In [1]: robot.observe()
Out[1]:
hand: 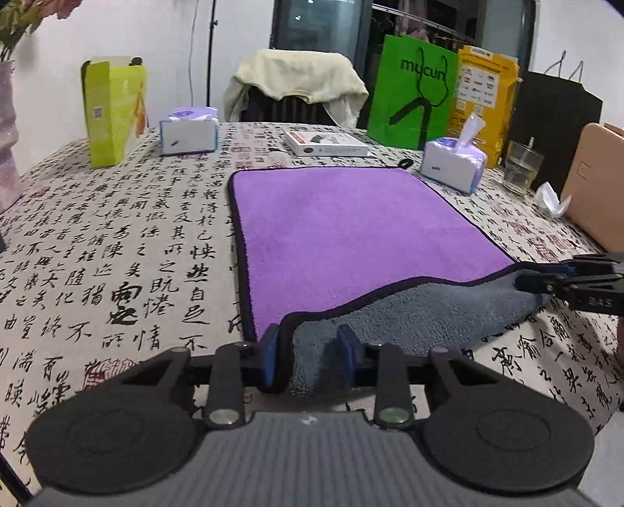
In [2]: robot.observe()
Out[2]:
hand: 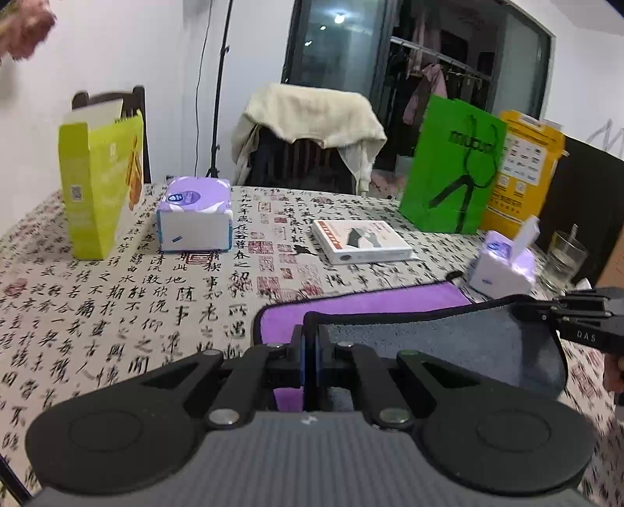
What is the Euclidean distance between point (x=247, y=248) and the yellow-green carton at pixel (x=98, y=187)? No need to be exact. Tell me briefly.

Approximately 22 cm.

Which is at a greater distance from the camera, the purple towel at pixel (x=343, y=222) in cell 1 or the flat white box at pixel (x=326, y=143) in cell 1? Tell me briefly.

The flat white box, it's more distant.

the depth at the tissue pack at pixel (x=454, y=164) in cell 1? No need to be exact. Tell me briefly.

I'd say 42 cm.

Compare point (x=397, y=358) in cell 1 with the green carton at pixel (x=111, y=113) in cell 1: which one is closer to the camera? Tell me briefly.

Point (x=397, y=358) in cell 1, it seems.

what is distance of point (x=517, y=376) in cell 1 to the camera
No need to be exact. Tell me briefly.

Roughly 16 cm from the viewpoint.

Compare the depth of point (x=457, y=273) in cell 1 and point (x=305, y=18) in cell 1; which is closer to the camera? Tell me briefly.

Point (x=457, y=273) in cell 1 is the nearer one.

